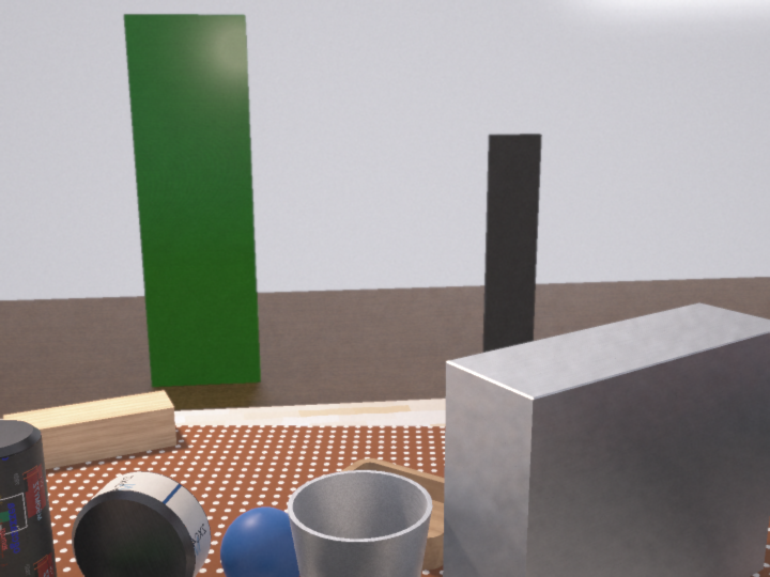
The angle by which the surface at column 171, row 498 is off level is 36 degrees.
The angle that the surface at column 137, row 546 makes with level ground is 90 degrees.
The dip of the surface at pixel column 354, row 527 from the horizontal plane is 82 degrees.
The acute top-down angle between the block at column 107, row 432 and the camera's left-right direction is 26 degrees.
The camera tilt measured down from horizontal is 14 degrees.
